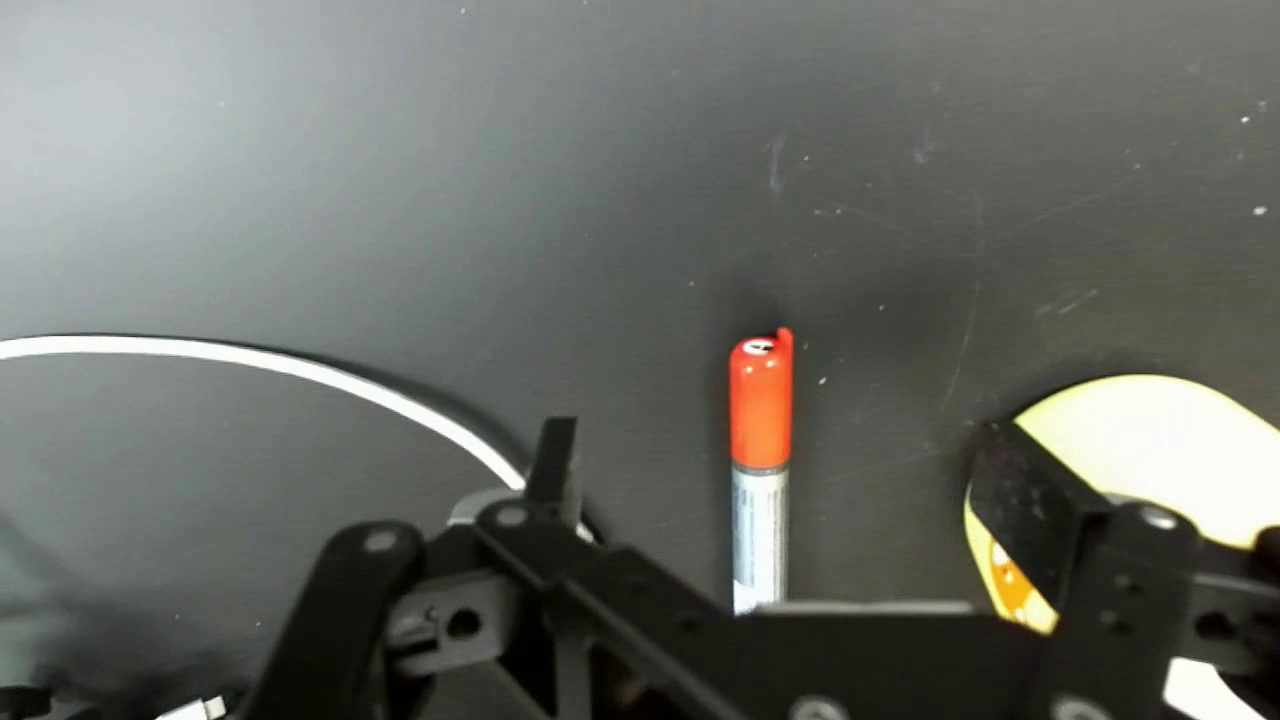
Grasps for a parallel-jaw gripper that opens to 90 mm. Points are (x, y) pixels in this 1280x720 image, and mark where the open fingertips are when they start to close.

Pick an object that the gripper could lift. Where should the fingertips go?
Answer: [[378, 425], [402, 355]]

